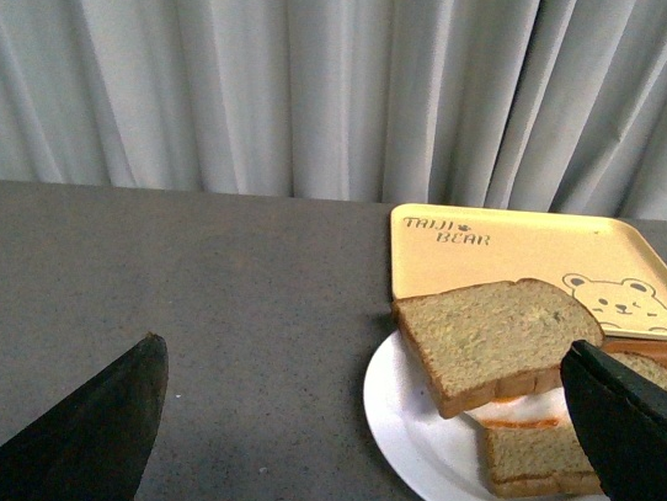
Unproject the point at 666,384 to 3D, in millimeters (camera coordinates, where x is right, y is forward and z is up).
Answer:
(261, 390, -105)

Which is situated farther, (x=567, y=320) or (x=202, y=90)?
(x=202, y=90)

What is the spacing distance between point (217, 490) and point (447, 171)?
53.4 cm

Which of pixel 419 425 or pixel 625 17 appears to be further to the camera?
pixel 625 17

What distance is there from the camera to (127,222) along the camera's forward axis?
64.9cm

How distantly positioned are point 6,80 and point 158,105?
198 mm

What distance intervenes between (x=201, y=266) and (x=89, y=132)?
304 mm

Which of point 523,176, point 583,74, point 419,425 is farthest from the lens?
point 523,176

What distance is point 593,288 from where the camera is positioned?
542mm

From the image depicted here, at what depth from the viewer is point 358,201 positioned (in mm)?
732

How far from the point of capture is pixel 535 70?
1.887 ft

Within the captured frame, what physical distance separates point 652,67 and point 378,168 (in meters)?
0.346

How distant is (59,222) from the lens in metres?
0.646

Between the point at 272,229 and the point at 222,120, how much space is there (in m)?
0.158

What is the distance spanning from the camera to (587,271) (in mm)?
568

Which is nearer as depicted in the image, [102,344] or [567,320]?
[567,320]

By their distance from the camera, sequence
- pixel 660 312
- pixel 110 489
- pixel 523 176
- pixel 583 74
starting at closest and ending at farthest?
pixel 110 489 < pixel 660 312 < pixel 583 74 < pixel 523 176

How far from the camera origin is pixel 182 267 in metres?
0.558

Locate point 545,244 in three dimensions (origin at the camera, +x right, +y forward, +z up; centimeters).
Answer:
(26.1, 61.1, 0.8)

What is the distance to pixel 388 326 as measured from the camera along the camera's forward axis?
477 mm

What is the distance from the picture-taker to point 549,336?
0.373 meters

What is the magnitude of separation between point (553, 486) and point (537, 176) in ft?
1.434

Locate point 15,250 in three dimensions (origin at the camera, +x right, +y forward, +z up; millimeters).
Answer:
(-388, 582, 0)
